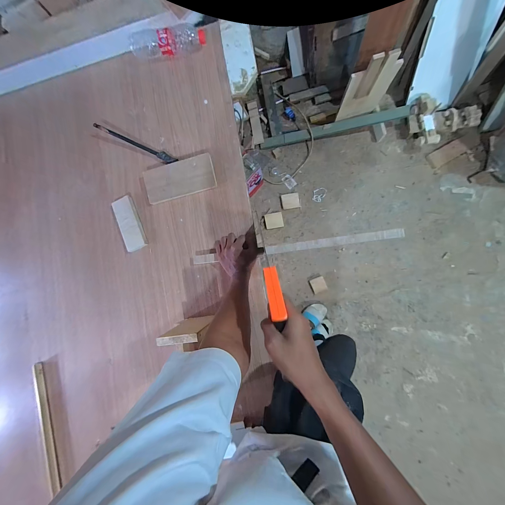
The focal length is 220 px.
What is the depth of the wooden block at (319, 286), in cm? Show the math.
Opposite edges: (315, 277), (321, 293)
True span ≈ 9.9 cm
Span in pixels = √((321 - 315)² + (293 - 277)²) = 17 px
Depth = focal length × true span / span in pixels = 220 × 9.9 / 17 = 128.1 cm
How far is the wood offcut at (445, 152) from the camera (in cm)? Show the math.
Opposite edges: (429, 165), (465, 144)
True span ≈ 22.9 cm
Span in pixels = √((465 - 429)² + (165 - 144)²) = 42 px
Depth = focal length × true span / span in pixels = 220 × 22.9 / 42 = 120.0 cm
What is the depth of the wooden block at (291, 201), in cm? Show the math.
Opposite edges: (280, 202), (299, 199)
True span ≈ 11.9 cm
Span in pixels = √((299 - 280)² + (202 - 199)²) = 19 px
Depth = focal length × true span / span in pixels = 220 × 11.9 / 19 = 137.8 cm
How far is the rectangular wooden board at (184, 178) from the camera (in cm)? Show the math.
Opposite edges: (145, 188), (214, 169)
True span ≈ 20.9 cm
Span in pixels = √((214 - 145)² + (188 - 169)²) = 72 px
Depth = focal length × true span / span in pixels = 220 × 20.9 / 72 = 63.9 cm
